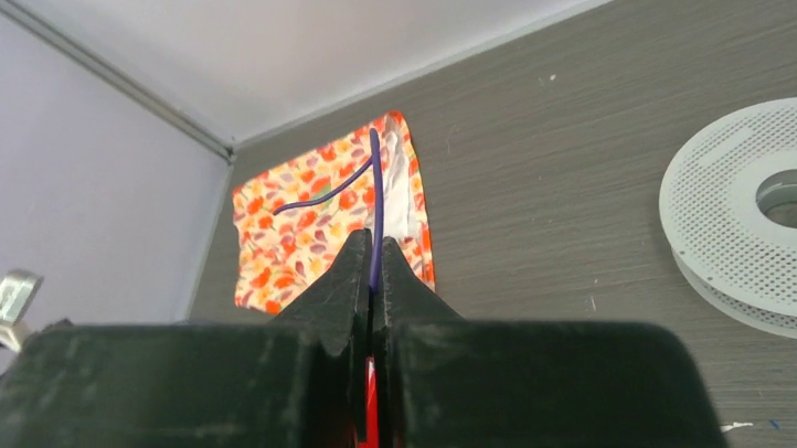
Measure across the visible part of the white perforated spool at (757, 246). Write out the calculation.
Real span ≈ 20.0 cm
Edges: (757, 105), (757, 328)
Apparent span = 328 − 105 = 223 px
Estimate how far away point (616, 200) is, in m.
0.539
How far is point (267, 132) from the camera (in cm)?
105.9
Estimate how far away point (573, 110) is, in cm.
63.0
